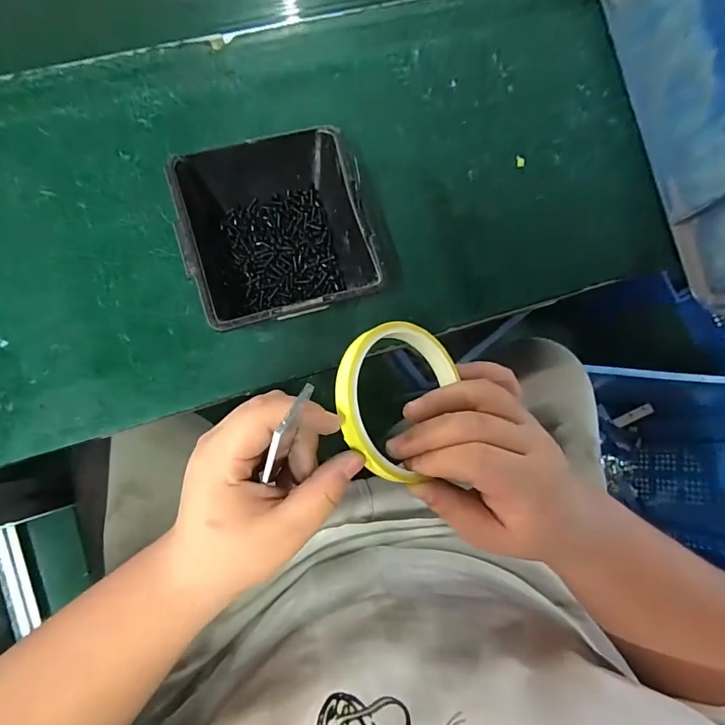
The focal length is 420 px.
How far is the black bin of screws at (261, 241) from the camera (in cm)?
29.9
